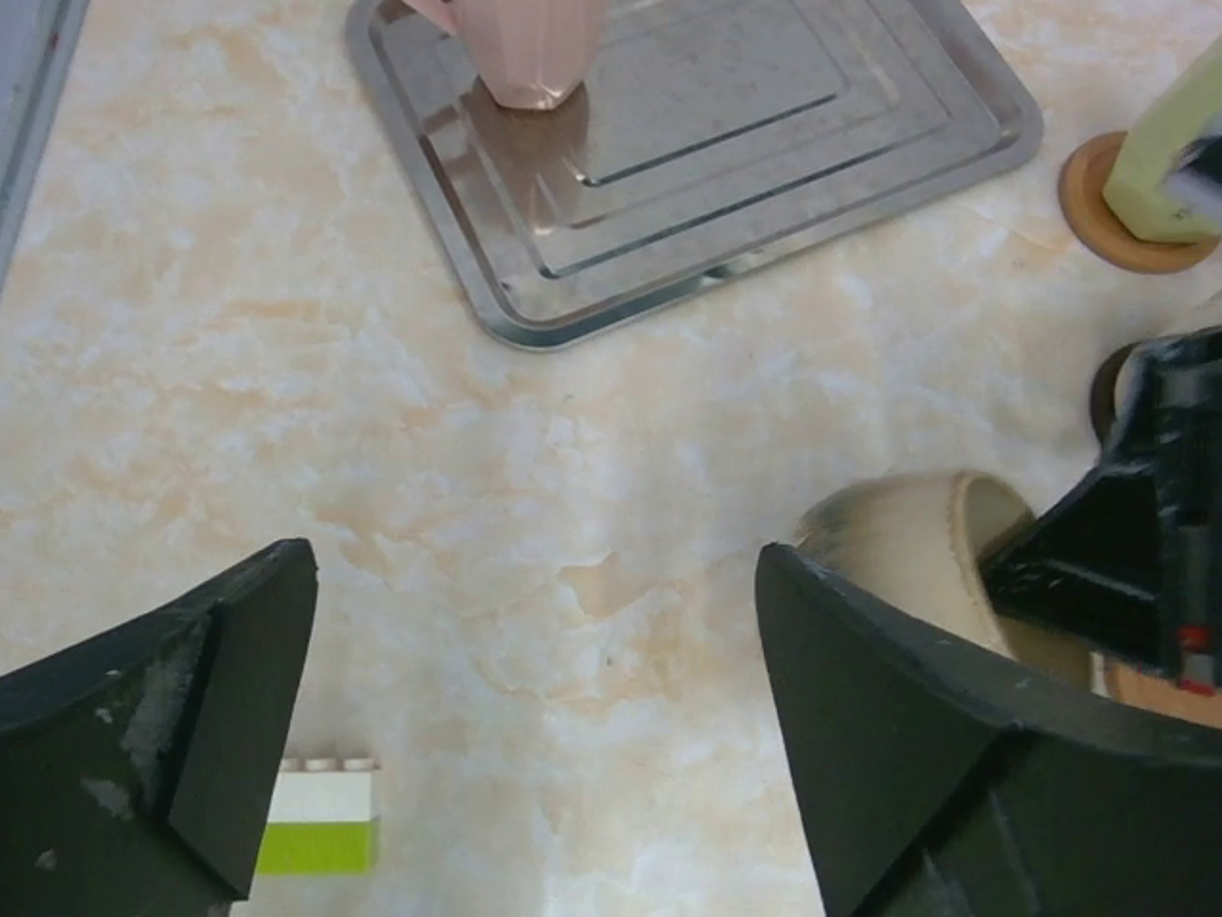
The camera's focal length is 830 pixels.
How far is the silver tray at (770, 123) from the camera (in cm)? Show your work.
Actual size ≈ 33.0 cm
Opposite edges: (409, 174), (995, 174)
Apparent size = 995 − 409 = 586 px
Depth = focal length × actual size ÷ apparent size = 830 × 33.0 ÷ 586 = 46.7 cm
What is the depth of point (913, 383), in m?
0.43
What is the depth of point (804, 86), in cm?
48.4
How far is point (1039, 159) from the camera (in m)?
0.47
